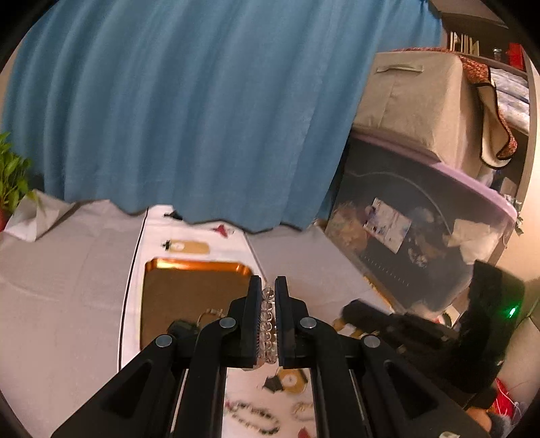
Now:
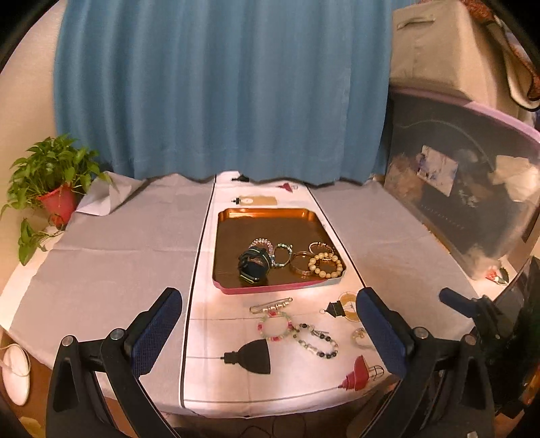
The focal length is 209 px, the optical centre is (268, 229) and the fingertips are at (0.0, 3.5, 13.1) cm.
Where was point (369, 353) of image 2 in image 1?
[312, 425]
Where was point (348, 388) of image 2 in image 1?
out of view
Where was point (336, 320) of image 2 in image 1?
[275, 395]
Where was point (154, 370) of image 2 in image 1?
out of view
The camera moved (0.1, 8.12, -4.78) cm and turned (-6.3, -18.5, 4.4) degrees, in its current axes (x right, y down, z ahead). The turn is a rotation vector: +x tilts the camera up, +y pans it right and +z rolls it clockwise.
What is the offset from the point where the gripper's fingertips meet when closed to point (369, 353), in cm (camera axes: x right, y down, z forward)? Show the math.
In image 1: (312, 425)
Lens distortion: too large to triangulate
Depth ≈ 25.1 cm
Right of the camera ≈ 15.6 cm
Down from the camera ≈ 19.3 cm
Offset = (right, down, depth) - fingertips = (15.6, 19.3, 25.1) - (0.0, 3.5, 13.1) = (15.6, 15.8, 12.0) cm
Would closing now pinch that exact spot? no
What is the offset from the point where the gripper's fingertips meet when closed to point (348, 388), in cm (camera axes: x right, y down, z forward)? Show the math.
In image 1: out of view, so can't triangulate
Depth ≈ 21.1 cm
Right of the camera ≈ 11.2 cm
Down from the camera ≈ 22.3 cm
Offset = (right, down, depth) - fingertips = (11.2, 22.3, 21.1) - (0.0, 3.5, 13.1) = (11.2, 18.8, 8.0) cm
Would closing now pinch that exact spot? no
